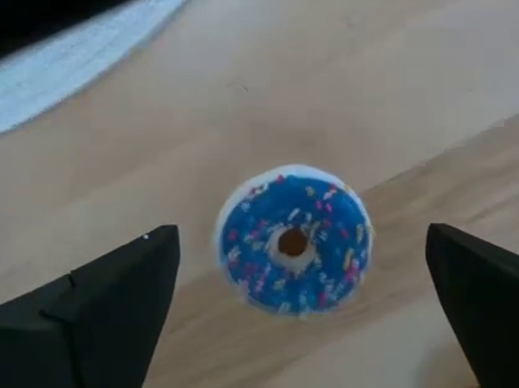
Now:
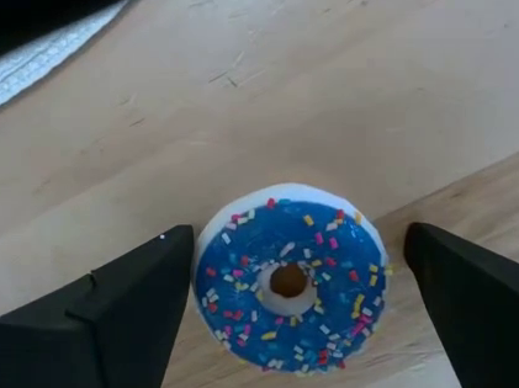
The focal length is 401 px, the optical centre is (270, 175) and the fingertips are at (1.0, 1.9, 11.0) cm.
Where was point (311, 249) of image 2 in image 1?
[312, 213]
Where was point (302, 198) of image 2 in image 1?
[305, 175]
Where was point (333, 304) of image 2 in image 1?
[329, 256]
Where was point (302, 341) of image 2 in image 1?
[306, 285]
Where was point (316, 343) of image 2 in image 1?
[316, 287]
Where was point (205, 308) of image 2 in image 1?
[228, 267]
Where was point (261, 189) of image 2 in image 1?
[270, 169]
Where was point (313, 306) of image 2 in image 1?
[313, 259]
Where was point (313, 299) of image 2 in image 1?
[313, 255]
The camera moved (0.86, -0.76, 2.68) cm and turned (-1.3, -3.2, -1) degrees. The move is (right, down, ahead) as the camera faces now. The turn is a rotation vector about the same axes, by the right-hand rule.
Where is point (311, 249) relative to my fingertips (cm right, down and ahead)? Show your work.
In image 1: (312, 213)
Lens distortion: small
With the camera's turn undone = (312, 213) rotated by (1.3, 3.2, 1) degrees = (334, 205)
Shift in y = 205 - 249 = -44 px
Pixels from centre = 205 - 175 = 30 px
Depth = (focal length * move down - pixels from centre * move ahead) / shift = (401 * (-0.76) - 30 * 2.68) / (-44) = (-304.76 - 80.4) / (-44) = -385.16 / (-44) = 8.8 cm
Right of the camera = (x - centre x) * depth / focal length = (311 - 270) * 8.8 / 401 = 0.9 cm
Down from the camera = (y - centre y) * depth / focal length = (249 - 175) * 8.8 / 401 = 1.6 cm
From the fingertips = (right, down, depth) - fingertips = (0.9, 1.6, 8.8) - (1.0, 1.9, 11.0) = (-0.1, -0.3, -2.2) cm
If I closed now, would that point be between the fingertips? maybe
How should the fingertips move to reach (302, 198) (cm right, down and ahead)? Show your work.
In image 1: (305, 175)
Lens distortion: small
With the camera's turn undone = (305, 175) rotated by (1.3, 3.2, 1) degrees = (328, 167)
Shift in y = 167 - 198 = -31 px
Pixels from centre = 167 - 175 = -8 px
Depth = (focal length * move down - pixels from centre * move ahead) / shift = (401 * (-0.76) - (-8) * 2.68) / (-31) = (-304.76 - (-21.44)) / (-31) = -283.32 / (-31) = 9.1 cm
Right of the camera = (x - centre x) * depth / focal length = (302 - 270) * 9.1 / 401 = 0.7 cm
Down from the camera = (y - centre y) * depth / focal length = (198 - 175) * 9.1 / 401 = 0.5 cm
From the fingertips = (right, down, depth) - fingertips = (0.7, 0.5, 9.1) - (1.0, 1.9, 11.0) = (-0.3, -1.4, -1.9) cm
If I closed now, would that point be between the fingertips? no
